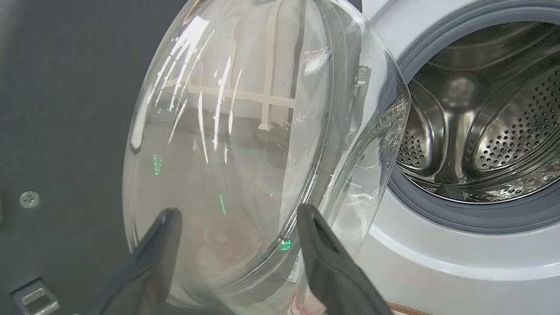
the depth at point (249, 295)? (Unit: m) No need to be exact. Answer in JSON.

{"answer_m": 0.18}

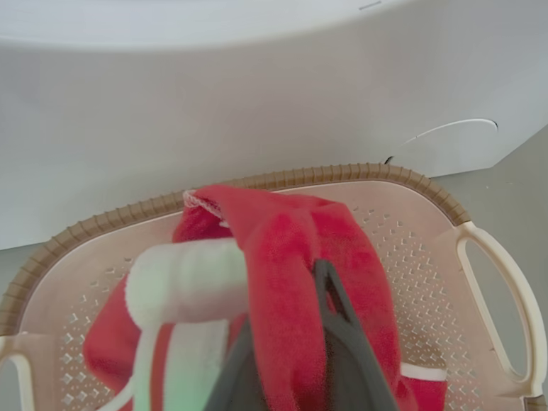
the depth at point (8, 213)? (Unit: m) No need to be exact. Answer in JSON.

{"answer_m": 0.25}

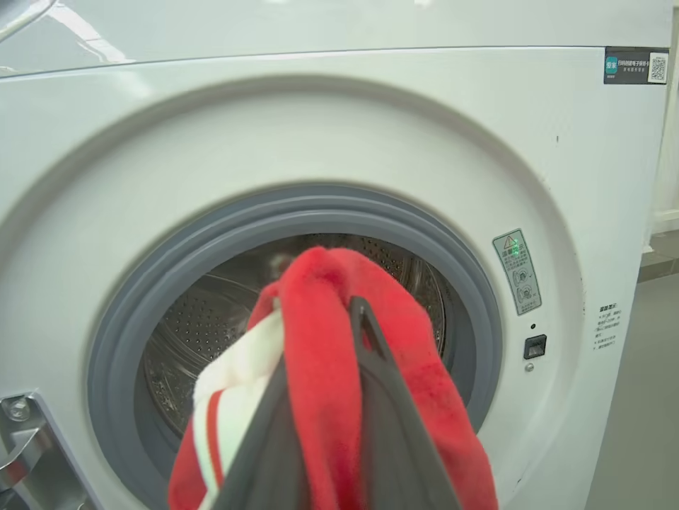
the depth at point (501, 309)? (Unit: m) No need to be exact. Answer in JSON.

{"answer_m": 0.28}

